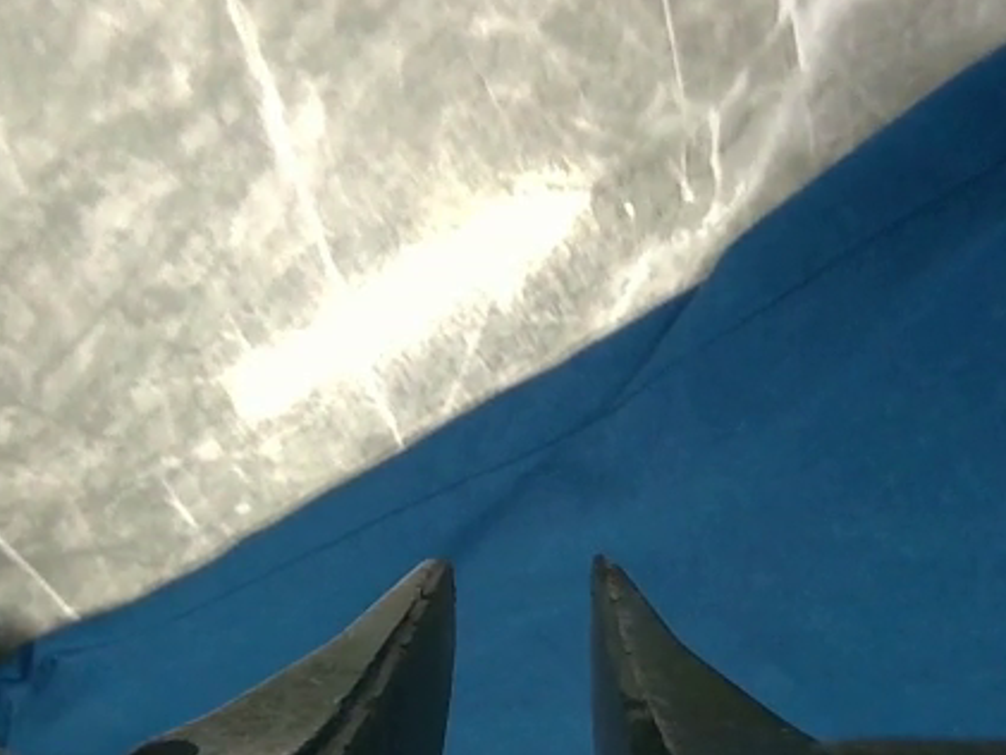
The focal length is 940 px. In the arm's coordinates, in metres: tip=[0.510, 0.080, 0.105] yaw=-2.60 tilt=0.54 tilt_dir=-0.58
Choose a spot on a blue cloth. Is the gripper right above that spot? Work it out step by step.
Blue cloth: at (949, 467)
Where the gripper would land: (625, 410)
Error right in the image ≈ 0.075 m
Error up in the image ≈ -0.007 m
Image right, in the arm's axes = (cos(yaw), sin(yaw)) = (cos(-2.60), sin(-2.60)) = (-0.857, -0.516)
Image up, in the arm's axes = (-sin(yaw), cos(yaw)) = (0.516, -0.857)
Move = error right × image right + error up × image up = 0.075 × (-0.857, -0.516) + (-0.007) × (0.516, -0.857) = (-0.068, -0.033) m
Target = tip + move = (0.510, 0.080) + (-0.068, -0.033) = (0.442, 0.047) m
Distance to move = √((-0.068)² + (-0.033)²) = 0.076 m
Lined up (within 0.02 m)? 0.076 ≥ 0.02, so no
